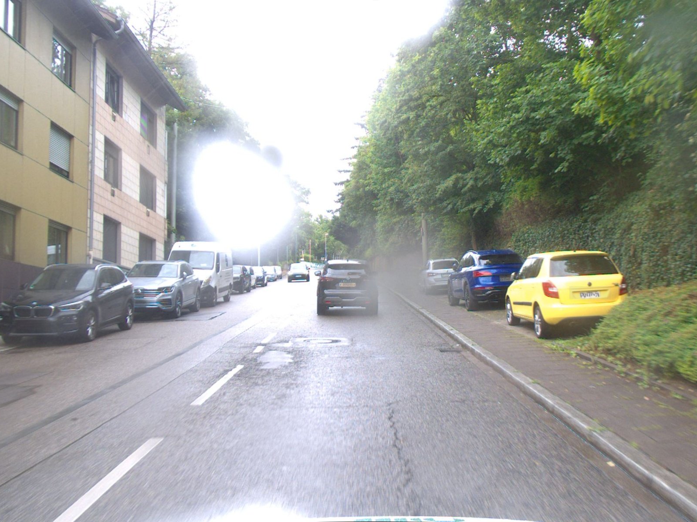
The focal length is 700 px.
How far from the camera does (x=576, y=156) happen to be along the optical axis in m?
17.8

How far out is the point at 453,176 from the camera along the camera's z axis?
31.1m

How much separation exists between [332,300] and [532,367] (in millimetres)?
10958

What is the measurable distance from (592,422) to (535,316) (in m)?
7.07

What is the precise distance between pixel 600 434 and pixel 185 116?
36.0 meters

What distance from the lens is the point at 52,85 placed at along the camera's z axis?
68.2ft

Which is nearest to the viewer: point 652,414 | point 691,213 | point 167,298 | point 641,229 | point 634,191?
point 652,414

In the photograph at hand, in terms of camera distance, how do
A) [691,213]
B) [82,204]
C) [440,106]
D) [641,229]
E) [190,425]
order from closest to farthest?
[190,425], [691,213], [641,229], [82,204], [440,106]

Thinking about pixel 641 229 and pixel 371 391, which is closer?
pixel 371 391

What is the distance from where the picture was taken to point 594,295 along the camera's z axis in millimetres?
12074

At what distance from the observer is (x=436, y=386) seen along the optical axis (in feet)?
28.6

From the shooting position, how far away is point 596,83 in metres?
11.7

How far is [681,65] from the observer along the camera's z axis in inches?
318

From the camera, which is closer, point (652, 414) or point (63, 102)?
point (652, 414)

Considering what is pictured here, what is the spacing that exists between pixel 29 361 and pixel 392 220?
164ft

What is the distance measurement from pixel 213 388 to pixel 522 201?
19.2 m

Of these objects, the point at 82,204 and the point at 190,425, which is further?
the point at 82,204

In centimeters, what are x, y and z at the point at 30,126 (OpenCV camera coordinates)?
(-866, -351, 1947)

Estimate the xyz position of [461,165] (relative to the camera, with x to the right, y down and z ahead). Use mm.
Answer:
(5458, -4396, 33795)

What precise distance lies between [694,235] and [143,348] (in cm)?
1063

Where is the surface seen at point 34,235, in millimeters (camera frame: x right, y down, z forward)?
(-8575, -669, 19519)

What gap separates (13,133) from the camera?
19884mm

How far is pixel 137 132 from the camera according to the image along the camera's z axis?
28784 mm
